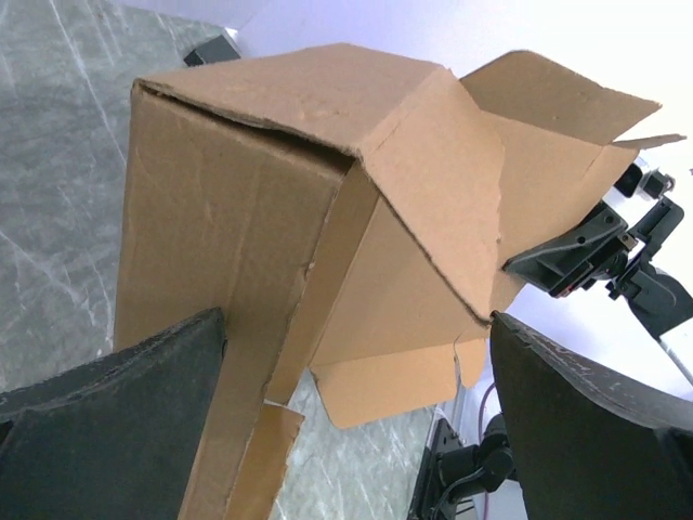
**Question:** What's the camera depth reading for the point near column 273, row 217?
**Answer:** ~13.4cm

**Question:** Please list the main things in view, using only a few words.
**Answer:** Cardboard with open flaps, dark gripper fingers, black mechanical equipment, grey veined surface, white wall

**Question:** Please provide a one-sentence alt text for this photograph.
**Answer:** A wrist camera view shows open brown cardboard between two dark gripper fingers, with black robotic equipment nearby.

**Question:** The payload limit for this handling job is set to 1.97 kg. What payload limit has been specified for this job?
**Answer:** The specified payload limit is 1.97 kg.

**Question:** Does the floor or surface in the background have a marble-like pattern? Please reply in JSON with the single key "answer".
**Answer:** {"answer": "yes"}

